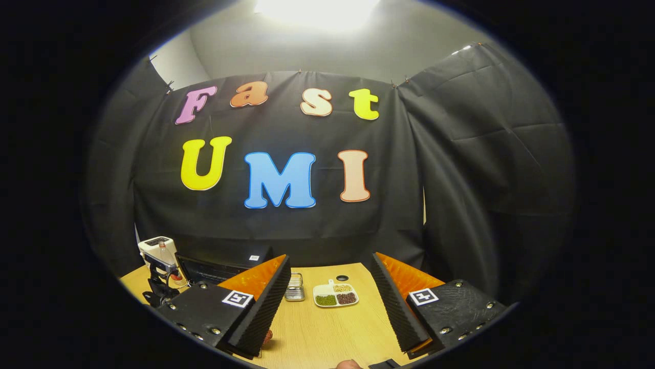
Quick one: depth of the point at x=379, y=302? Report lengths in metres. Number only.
0.408
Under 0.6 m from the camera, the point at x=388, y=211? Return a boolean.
False
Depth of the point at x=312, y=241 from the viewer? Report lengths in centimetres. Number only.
74.8
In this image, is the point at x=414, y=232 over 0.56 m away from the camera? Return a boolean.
True
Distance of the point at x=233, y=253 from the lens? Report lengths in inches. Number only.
18.6
